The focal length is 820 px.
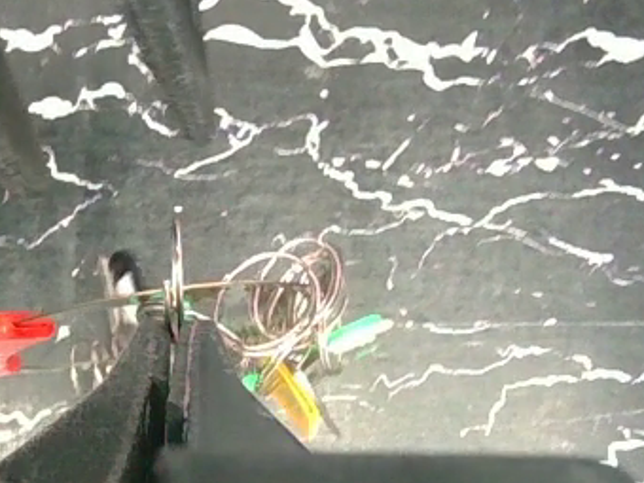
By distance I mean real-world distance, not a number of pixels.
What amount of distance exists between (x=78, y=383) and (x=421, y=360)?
0.14 meters

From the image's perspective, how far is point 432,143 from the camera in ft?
1.20

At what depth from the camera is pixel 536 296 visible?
0.35 metres

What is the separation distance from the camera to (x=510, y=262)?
357 millimetres

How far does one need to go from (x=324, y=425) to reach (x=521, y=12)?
0.679 ft

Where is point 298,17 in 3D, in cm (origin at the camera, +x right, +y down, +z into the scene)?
(-1.2, -10.0, 36.9)

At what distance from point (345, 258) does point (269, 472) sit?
0.31 metres

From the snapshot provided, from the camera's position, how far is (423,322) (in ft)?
1.13

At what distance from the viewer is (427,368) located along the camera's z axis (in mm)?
340

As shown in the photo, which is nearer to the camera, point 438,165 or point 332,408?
point 332,408

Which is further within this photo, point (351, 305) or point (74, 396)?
point (351, 305)

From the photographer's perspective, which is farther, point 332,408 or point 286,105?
point 286,105

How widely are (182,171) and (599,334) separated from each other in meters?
0.19

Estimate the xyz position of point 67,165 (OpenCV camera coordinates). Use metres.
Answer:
(-0.108, -0.032, 0.337)

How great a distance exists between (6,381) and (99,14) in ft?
0.54

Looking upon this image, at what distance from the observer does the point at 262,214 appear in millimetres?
345

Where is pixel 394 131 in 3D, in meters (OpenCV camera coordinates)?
(0.030, -0.048, 0.363)

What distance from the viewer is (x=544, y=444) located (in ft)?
1.12

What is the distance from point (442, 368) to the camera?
34.1 cm

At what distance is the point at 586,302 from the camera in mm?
357

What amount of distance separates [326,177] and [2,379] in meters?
0.16
